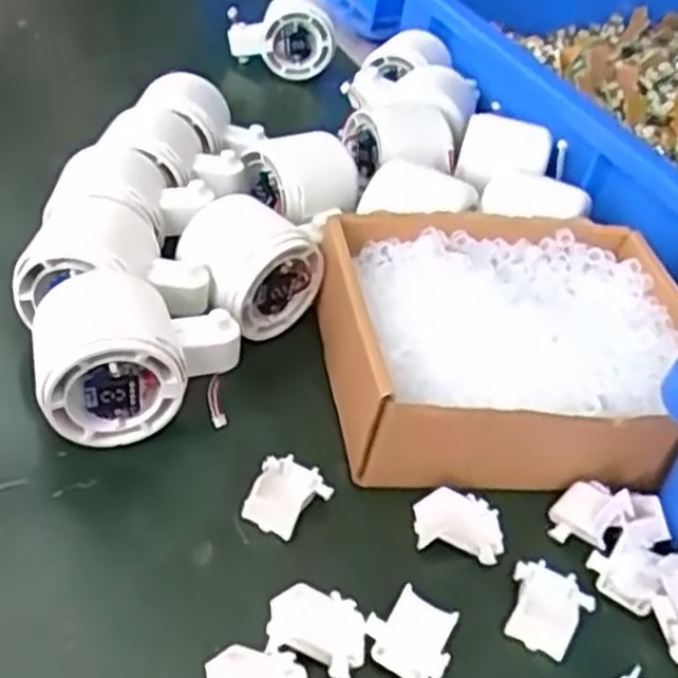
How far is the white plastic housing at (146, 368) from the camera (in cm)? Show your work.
Edges: (32, 355), (240, 355)
Actual span: about 8.7 cm
Apparent span = 240 - 32 = 208 px
Focal length: about 830 px
Distance = focal length * actual span / apparent span = 830 * 8.7 / 208 = 34.7 cm
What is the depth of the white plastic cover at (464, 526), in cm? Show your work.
Edges: (413, 527), (500, 527)
Actual span: about 3.5 cm
Apparent span = 500 - 413 = 87 px
Distance = focal length * actual span / apparent span = 830 * 3.5 / 87 = 33.4 cm
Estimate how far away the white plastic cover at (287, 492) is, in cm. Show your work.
Edges: (317, 467), (280, 538)
Actual span: about 3.2 cm
Apparent span = sqrt((317 - 280)^2 + (538 - 467)^2) = 80 px
Distance = focal length * actual span / apparent span = 830 * 3.2 / 80 = 33.2 cm
